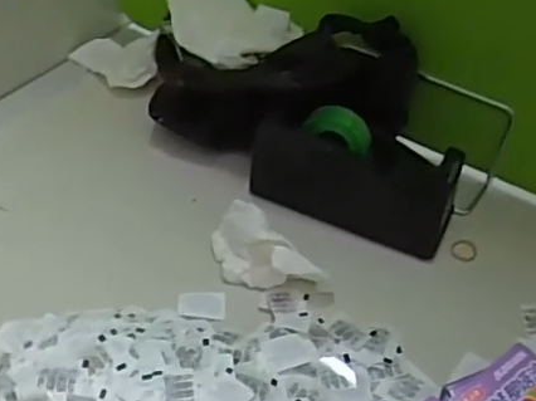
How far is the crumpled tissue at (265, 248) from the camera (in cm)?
49.0
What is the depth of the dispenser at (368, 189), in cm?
52.1
